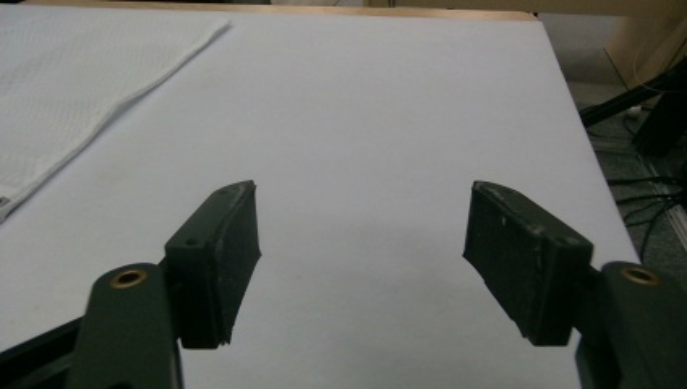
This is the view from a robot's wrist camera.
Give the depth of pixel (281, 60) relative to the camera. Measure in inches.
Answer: 13.0
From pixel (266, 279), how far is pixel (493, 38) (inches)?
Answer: 12.3
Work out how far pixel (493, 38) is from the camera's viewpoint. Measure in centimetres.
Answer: 33.5
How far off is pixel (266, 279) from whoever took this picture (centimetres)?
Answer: 16.4
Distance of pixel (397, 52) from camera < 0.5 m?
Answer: Yes
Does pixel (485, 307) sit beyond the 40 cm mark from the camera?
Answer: No
